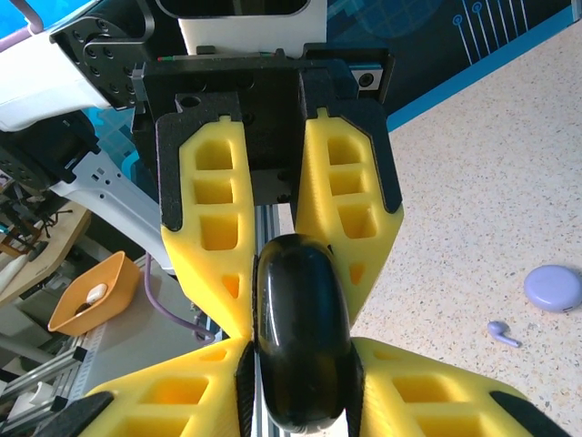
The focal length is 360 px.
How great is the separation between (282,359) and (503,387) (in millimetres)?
41

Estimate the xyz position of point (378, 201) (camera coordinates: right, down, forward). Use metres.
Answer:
(0.025, -0.006, 0.105)

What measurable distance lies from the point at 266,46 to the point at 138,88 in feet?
0.158

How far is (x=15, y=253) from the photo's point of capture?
1769mm

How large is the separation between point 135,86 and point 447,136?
1.934 ft

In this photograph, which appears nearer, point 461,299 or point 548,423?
point 548,423

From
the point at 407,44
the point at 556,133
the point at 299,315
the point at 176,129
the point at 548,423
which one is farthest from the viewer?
the point at 407,44

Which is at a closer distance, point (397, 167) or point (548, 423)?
point (548, 423)

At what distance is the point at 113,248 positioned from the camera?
1844mm

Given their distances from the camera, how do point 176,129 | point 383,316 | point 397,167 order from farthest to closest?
point 397,167, point 383,316, point 176,129

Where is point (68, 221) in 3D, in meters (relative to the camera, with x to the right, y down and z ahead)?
(-1.105, -0.002, 1.745)

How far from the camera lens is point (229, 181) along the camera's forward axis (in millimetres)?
101

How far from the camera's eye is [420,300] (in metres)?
0.440

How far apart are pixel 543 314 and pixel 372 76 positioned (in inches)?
13.60

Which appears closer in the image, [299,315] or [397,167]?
[299,315]

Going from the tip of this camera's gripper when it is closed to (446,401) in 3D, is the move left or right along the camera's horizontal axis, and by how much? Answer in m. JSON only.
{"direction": "right", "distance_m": 0.027}

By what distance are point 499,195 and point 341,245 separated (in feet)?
1.504

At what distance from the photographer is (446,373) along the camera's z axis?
68 mm

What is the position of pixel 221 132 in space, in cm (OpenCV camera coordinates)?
(-2.1, -2.7, 10.6)

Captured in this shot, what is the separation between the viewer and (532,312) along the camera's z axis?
362 mm

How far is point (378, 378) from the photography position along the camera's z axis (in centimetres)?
6.6

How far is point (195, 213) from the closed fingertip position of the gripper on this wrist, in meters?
0.046

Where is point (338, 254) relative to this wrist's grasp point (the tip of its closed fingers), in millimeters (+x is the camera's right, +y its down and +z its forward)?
(11, -26, 5)

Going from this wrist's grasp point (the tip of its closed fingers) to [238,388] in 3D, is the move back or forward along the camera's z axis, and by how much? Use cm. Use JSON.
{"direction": "back", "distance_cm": 2.1}

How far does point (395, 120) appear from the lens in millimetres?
742

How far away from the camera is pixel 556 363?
324 mm

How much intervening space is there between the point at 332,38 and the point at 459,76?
27.0 centimetres
